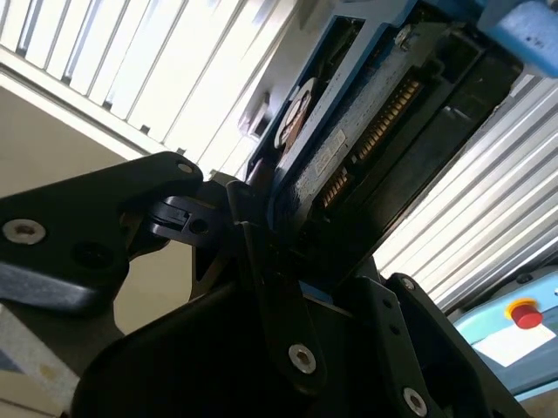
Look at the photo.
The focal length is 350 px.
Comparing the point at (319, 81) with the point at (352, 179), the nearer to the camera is the point at (352, 179).
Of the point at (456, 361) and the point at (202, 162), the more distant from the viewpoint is the point at (202, 162).
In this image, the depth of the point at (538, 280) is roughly 39.0 centimeters.
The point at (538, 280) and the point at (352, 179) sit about 40.8 centimeters from each other.
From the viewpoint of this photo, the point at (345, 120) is 11.3 centimeters away.
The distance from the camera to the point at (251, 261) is 8.5 centimeters.
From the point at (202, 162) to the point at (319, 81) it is 22.6 centimeters.
